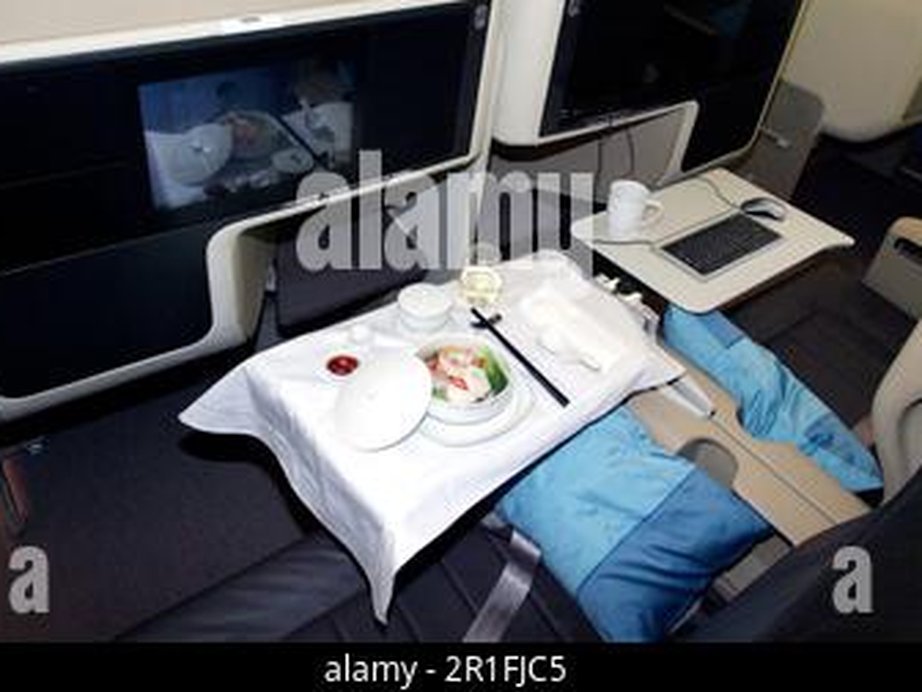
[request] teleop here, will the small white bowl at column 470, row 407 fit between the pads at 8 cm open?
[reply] no
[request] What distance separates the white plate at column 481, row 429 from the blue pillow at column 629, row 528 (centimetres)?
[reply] about 24.6 cm
